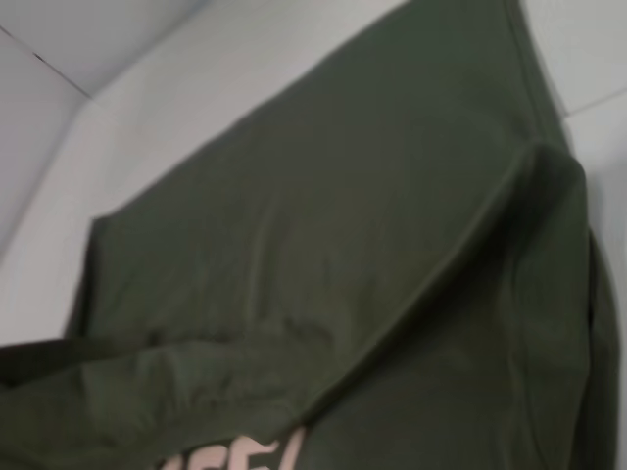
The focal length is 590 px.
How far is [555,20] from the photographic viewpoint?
382 mm

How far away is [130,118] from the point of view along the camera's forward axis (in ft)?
2.929

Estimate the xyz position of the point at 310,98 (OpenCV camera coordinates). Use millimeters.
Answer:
(-8, -128, 542)

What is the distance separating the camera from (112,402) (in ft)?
1.485

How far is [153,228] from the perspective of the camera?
0.608 meters

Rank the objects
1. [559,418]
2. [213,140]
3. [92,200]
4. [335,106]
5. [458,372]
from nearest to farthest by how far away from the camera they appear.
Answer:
[559,418] < [458,372] < [335,106] < [213,140] < [92,200]

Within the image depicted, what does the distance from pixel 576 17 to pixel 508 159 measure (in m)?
0.111

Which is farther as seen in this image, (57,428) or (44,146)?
(44,146)

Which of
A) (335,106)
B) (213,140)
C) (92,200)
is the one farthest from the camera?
(92,200)

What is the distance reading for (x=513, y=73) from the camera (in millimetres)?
380

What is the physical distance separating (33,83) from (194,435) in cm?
95.0

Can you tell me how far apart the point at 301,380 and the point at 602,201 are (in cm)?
18.6

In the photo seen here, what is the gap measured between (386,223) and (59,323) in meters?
0.422

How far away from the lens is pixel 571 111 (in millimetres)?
331

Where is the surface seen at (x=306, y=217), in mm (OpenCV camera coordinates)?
(-9, -15, 437)

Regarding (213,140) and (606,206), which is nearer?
(606,206)

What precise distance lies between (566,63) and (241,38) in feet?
1.652

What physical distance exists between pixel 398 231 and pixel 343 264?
4.2cm

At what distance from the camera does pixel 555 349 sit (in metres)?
0.259

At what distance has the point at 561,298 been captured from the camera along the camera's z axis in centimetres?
27.1

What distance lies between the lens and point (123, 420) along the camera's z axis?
43.3cm

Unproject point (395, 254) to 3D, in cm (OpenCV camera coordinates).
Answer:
(4.5, 0.9, 35.3)

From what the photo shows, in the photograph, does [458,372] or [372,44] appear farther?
[372,44]
